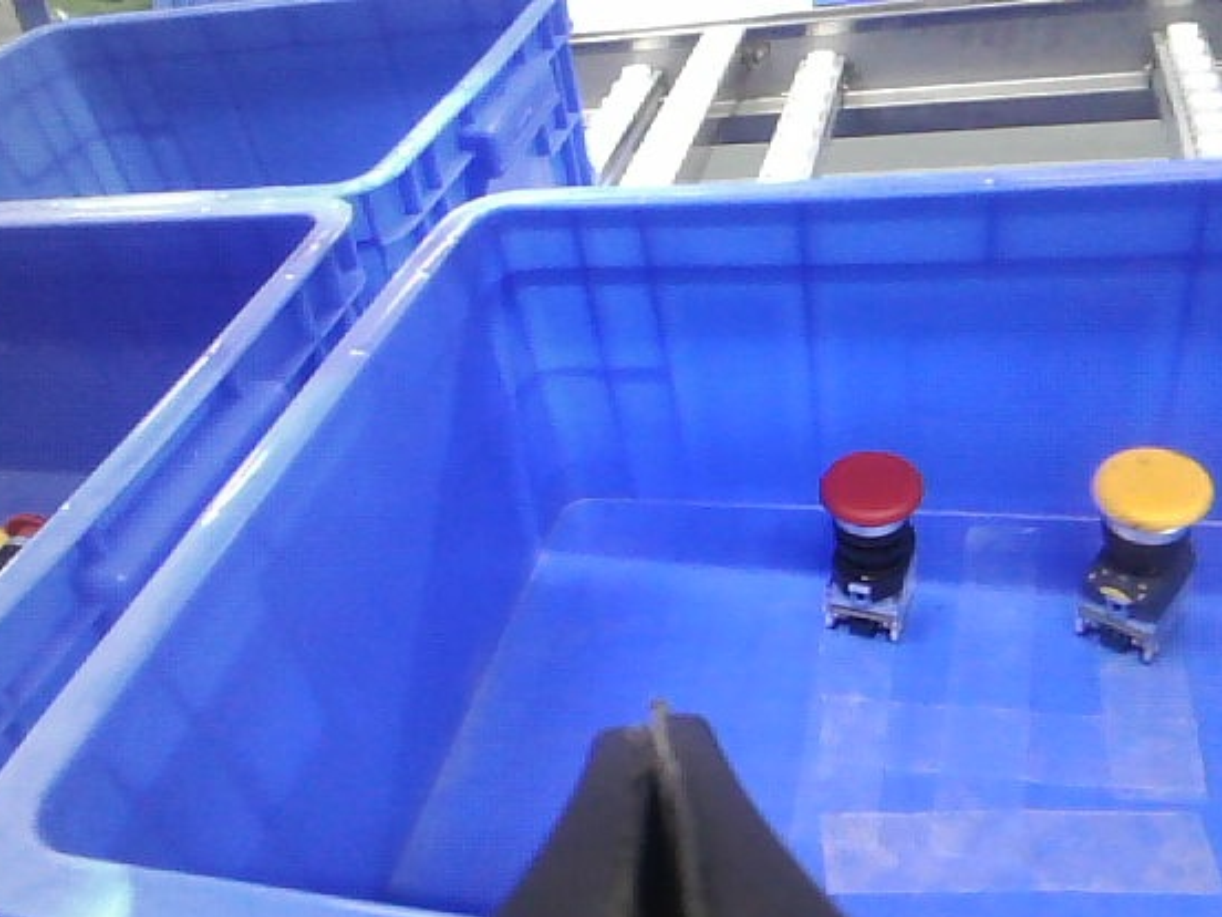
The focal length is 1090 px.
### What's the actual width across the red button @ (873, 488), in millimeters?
36 millimeters

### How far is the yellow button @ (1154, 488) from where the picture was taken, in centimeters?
38.0 centimeters

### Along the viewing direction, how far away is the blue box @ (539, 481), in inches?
20.3 inches

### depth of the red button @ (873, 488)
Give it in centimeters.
41.0 centimeters

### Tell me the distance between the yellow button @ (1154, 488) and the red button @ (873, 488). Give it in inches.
3.7 inches

